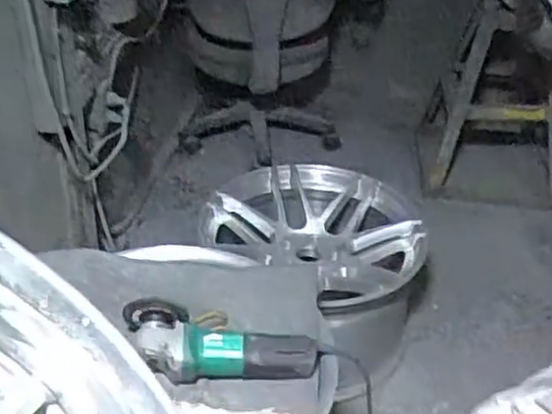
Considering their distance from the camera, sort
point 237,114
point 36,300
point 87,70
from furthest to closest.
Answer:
point 237,114 → point 87,70 → point 36,300

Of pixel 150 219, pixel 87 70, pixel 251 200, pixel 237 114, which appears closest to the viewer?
pixel 87 70

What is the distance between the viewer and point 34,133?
3.955ft

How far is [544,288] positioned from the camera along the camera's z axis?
1.717 metres

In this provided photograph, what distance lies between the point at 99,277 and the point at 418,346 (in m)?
0.803

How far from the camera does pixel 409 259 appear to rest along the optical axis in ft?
4.536

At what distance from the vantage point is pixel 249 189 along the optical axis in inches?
59.78

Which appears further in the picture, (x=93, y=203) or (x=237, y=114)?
(x=237, y=114)

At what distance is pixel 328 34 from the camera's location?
1904 millimetres

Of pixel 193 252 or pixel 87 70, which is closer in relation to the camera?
pixel 193 252

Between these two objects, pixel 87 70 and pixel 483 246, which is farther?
pixel 483 246

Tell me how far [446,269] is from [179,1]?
0.969 meters

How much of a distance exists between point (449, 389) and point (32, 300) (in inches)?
49.80

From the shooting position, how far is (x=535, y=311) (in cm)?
168.3

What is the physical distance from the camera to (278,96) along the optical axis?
6.494ft

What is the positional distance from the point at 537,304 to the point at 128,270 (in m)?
1.090

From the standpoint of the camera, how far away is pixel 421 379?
148.3 cm

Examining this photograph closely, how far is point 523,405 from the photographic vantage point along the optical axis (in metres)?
0.369

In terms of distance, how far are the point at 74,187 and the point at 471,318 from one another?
3.199 feet

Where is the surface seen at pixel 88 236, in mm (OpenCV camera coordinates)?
(-406, 65, 1458)

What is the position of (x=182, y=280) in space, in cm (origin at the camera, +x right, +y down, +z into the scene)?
(-15.3, 11.9, 110.1)

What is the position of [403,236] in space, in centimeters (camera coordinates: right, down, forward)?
(26.6, 6.3, 142.7)

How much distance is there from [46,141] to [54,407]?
913 millimetres
